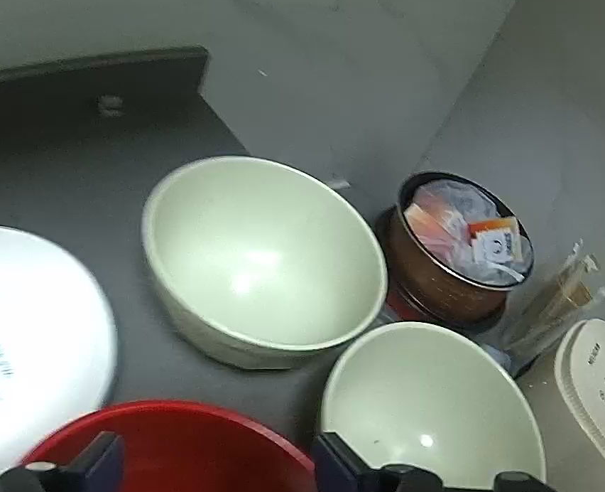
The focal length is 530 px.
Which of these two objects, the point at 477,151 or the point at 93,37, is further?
the point at 477,151

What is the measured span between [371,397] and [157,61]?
1.151ft

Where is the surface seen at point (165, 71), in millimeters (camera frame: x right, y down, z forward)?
(-125, -169, 478)

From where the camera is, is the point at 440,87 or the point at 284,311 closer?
the point at 284,311

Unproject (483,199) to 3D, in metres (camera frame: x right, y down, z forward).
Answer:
(0.274, -0.075, 0.772)

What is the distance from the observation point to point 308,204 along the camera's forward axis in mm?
366

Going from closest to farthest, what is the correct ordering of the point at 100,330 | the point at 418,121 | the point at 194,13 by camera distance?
the point at 100,330
the point at 194,13
the point at 418,121

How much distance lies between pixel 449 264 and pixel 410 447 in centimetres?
39.7

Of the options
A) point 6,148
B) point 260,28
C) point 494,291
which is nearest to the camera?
point 6,148

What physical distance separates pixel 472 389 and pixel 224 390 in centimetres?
15.7

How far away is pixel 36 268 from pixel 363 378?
20.8 centimetres

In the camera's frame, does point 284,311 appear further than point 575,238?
No

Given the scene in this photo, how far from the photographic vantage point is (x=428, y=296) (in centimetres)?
71.0

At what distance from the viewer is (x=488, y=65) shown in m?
0.83

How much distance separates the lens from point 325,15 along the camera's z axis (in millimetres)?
566

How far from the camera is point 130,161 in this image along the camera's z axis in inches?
16.62

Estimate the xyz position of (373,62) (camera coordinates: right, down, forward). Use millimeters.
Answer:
(99, -246, 685)

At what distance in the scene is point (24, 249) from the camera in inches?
11.70

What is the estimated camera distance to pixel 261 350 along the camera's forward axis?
0.27 meters

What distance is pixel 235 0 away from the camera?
0.48 m

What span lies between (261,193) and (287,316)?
86mm

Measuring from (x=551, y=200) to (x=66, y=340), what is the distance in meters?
0.77

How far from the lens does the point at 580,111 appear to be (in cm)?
72.9
